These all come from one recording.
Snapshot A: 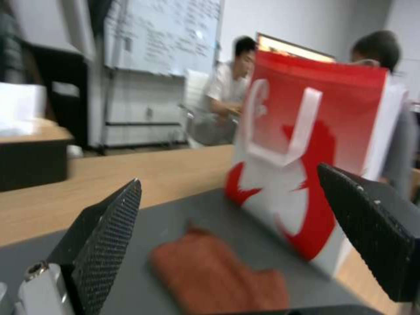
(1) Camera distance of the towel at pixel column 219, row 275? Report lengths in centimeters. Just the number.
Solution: 34.2
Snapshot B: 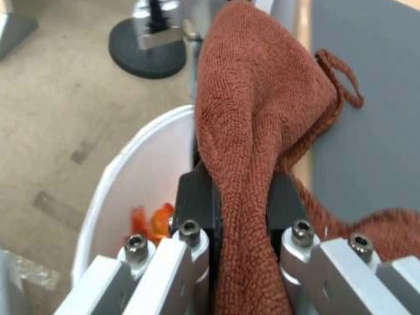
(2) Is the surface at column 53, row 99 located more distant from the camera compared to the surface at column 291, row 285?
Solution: yes
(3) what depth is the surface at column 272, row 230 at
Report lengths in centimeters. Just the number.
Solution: 9.8
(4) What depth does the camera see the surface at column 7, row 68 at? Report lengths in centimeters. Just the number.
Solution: 120.1
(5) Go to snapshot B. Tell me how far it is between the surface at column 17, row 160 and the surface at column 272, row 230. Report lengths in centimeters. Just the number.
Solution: 112.9
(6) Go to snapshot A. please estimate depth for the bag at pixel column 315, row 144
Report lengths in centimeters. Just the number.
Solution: 42.3
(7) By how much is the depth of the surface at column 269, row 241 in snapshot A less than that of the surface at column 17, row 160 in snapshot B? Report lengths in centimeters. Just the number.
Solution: 48.8
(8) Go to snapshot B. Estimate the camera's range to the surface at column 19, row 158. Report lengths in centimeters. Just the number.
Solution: 97.7
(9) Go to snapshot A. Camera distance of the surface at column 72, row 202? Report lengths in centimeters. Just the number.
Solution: 41.8
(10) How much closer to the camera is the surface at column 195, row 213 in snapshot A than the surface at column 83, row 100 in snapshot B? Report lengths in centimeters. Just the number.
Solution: 69.3
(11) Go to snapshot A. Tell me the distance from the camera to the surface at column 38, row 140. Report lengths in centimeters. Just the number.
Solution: 45.3
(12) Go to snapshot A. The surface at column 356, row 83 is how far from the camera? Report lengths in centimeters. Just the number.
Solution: 37.0
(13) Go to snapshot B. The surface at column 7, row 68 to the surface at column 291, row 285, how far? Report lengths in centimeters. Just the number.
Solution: 148.7
